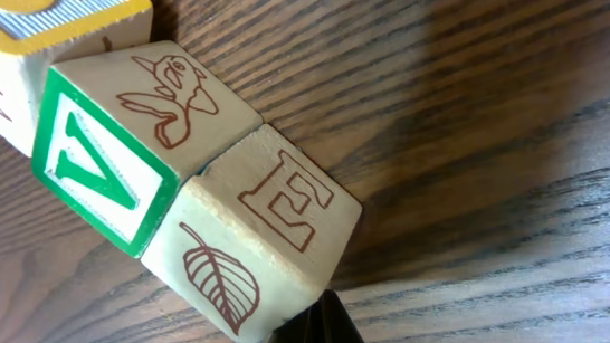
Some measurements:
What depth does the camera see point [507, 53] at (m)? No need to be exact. 0.06 metres
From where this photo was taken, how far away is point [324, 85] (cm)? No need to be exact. 8 centimetres
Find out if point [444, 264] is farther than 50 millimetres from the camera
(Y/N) Y
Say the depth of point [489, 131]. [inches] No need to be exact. 3 inches
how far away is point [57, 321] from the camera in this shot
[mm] 192 millimetres
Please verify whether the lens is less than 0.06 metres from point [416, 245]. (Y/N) N
